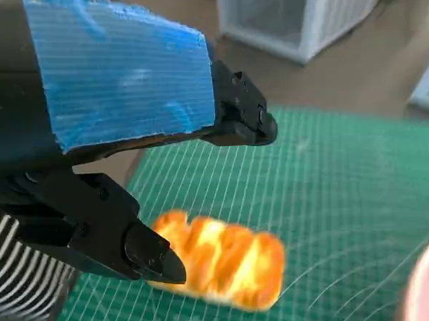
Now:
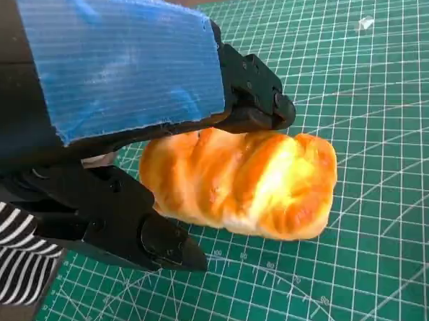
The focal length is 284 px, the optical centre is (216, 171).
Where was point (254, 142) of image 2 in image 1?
[232, 240]
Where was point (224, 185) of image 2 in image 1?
[210, 271]
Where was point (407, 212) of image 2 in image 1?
[323, 291]
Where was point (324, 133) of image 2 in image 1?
[273, 227]
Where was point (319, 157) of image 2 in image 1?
[273, 256]
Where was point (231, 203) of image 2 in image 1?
[214, 284]
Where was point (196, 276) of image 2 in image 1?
out of view
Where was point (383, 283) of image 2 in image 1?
out of view
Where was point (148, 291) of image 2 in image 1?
out of view
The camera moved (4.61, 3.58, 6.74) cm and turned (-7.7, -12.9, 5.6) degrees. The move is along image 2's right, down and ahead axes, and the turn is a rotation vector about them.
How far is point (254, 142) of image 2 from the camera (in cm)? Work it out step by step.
Match in image 1: (232, 240)
Lens distortion: small
With the camera's turn undone = (232, 240) rotated by (7.7, 12.9, -5.6) degrees = (302, 197)
Shift in y = 197 − 142 = 55 px
Pixels from centre = 197 − 171 = 26 px
Depth = (focal length × move down − pixels from centre × move ahead) / shift = (284 × 3.58 − 26 × 6.74) / 55 = (1016.72 − 175.24) / 55 = 841.48 / 55 = 15.3 cm
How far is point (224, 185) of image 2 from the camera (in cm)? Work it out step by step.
Match in image 1: (210, 271)
Lens distortion: small
With the camera's turn undone = (210, 271) rotated by (7.7, 12.9, -5.6) degrees = (282, 229)
Shift in x = 282 − 224 = 58 px
Pixels from centre = 282 − 216 = 66 px
Depth = (focal length × move right − pixels from centre × move ahead) / shift = (284 × 4.61 − 66 × 6.74) / 58 = (1309.24 − 444.84) / 58 = 864.4 / 58 = 14.9 cm
